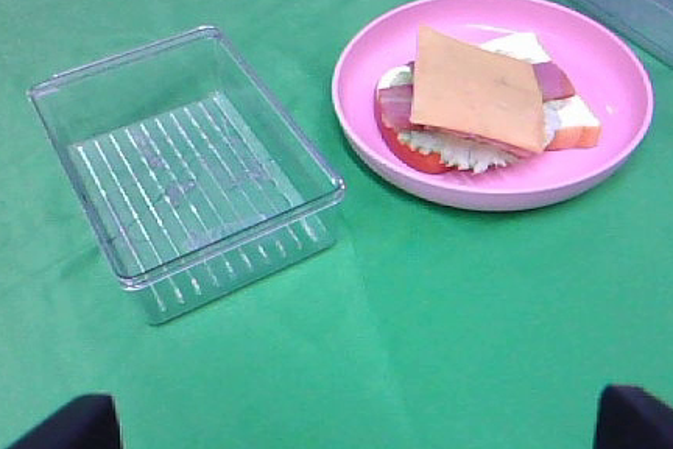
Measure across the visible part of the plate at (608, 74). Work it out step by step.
Actual span: about 20.7 cm
Opposite edges: (334, 100), (651, 100)
Span in pixels = 651 - 334 = 317 px
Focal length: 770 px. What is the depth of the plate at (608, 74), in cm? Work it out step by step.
Distance = focal length * actual span / span in pixels = 770 * 20.7 / 317 = 50.3 cm
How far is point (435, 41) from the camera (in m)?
0.504
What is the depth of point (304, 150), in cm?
45.5
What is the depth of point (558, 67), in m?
0.521
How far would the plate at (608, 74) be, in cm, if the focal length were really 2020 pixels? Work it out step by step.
Distance = focal length * actual span / span in pixels = 2020 * 20.7 / 317 = 131.9 cm
